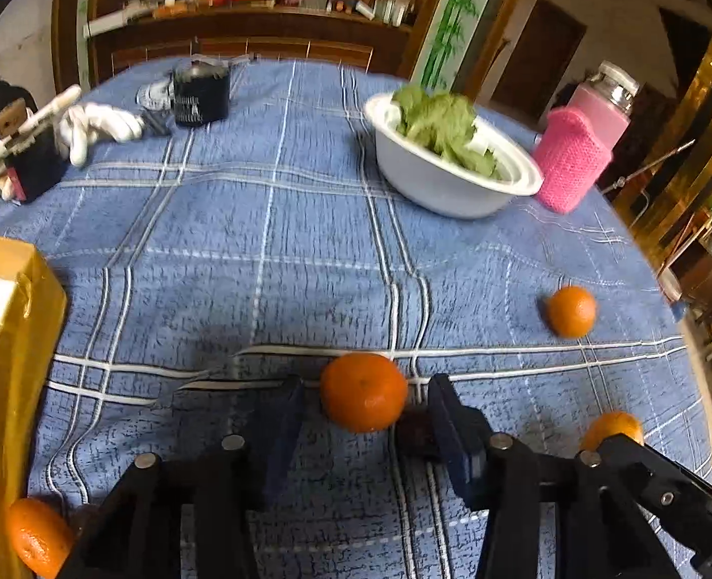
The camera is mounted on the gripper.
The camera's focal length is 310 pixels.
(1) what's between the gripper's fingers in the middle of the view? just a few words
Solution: a small orange fruit
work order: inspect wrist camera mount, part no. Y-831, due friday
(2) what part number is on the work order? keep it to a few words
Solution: Y-831
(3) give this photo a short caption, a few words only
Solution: robot gripper over a blue plaid tablecloth
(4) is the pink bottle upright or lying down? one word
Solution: upright
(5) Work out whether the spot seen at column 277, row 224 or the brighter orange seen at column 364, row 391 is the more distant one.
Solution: spot seen at column 277, row 224
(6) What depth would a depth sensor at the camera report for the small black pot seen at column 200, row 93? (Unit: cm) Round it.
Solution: 21
